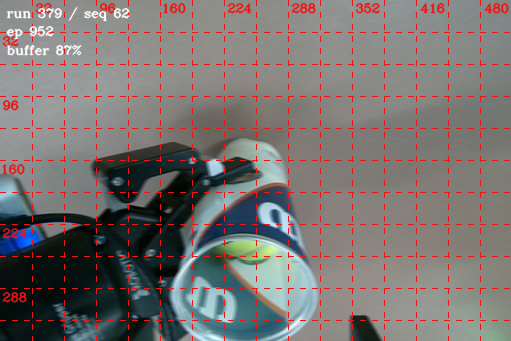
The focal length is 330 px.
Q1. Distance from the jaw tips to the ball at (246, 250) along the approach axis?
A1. Approximately 2.9 in.

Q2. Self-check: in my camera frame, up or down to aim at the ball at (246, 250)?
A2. Up.

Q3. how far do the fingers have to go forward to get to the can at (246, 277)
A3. Approximately 2.6 in.

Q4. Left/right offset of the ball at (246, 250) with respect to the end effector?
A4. 0.4 in to the left.

